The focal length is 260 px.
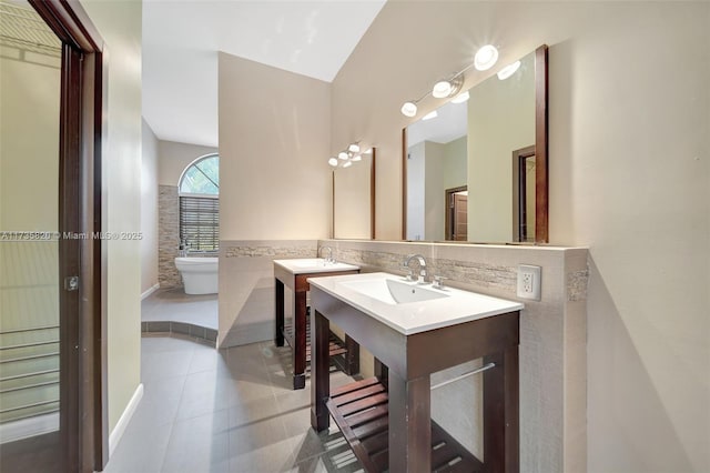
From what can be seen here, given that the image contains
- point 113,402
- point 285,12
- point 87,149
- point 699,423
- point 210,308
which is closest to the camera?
point 699,423

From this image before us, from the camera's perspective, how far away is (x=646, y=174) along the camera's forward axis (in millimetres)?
759

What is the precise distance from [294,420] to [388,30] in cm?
266

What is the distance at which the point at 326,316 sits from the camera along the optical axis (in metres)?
1.28

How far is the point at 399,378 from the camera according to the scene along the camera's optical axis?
774 millimetres

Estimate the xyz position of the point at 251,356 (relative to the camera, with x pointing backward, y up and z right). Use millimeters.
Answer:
(-2318, -1065, -918)

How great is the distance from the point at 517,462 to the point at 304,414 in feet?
3.67

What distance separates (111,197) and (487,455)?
204 cm

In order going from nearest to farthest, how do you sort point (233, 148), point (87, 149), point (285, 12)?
1. point (87, 149)
2. point (285, 12)
3. point (233, 148)

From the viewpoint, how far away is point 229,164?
2.50 metres

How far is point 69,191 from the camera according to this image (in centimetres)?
111

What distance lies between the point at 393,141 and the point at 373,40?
3.04 ft

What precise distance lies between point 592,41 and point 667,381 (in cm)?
106

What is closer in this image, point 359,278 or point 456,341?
point 456,341

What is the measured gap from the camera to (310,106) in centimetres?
284

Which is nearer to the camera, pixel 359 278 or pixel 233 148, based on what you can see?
pixel 359 278

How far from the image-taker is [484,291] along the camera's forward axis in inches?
43.7

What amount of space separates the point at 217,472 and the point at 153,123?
4.74 m

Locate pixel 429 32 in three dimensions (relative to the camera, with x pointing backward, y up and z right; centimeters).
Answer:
(-151, 118, 43)

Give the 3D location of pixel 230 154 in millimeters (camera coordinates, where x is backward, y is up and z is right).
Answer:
(-2498, 778, -1190)

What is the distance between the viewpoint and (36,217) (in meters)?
1.21

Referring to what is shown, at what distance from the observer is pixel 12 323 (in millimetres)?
1237

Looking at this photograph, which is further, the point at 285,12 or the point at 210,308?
the point at 210,308
